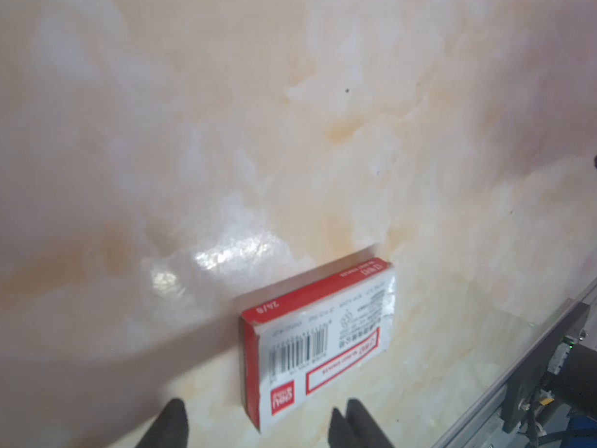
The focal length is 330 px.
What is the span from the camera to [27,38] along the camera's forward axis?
5.7 centimetres

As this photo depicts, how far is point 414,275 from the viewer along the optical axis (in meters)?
0.172

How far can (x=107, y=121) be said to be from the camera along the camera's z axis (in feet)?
0.224

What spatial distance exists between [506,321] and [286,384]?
0.814 ft

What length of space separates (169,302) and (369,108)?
3.56 inches

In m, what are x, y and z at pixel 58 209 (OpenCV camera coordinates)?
(-0.053, -0.003, 0.066)

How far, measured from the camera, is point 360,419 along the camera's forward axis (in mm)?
84

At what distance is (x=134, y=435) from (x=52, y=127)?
8.3 cm

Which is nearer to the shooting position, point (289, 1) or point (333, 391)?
point (289, 1)

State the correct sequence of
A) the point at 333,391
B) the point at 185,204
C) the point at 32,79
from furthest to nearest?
the point at 333,391
the point at 185,204
the point at 32,79

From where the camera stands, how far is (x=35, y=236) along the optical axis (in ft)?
0.212

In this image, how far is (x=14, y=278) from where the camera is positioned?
6.4 centimetres

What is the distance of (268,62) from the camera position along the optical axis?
3.55 inches

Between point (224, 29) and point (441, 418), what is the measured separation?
0.281m

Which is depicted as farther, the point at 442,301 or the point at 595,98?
the point at 595,98

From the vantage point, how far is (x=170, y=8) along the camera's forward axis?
7.1 centimetres

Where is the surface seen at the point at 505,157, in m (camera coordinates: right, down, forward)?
(0.116, -0.035, 0.201)
